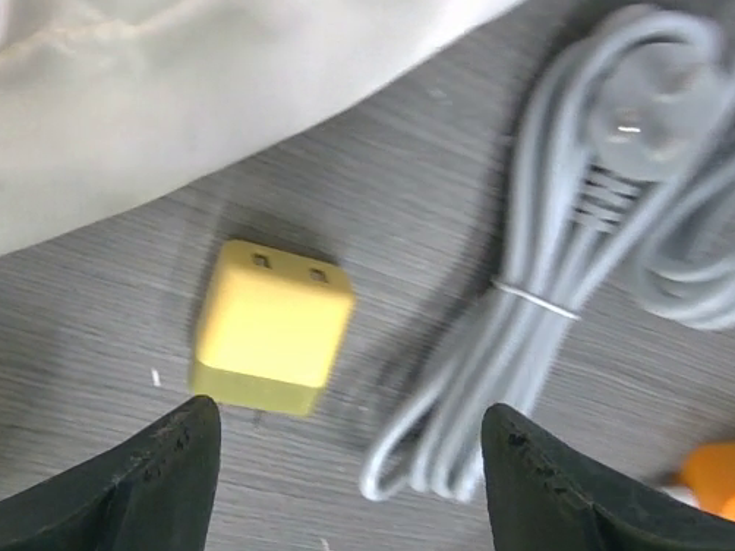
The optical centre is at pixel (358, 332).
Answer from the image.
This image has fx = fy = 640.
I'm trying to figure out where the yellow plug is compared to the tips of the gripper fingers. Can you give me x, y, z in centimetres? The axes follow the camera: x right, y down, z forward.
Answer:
(-2.2, -1.9, 3.4)
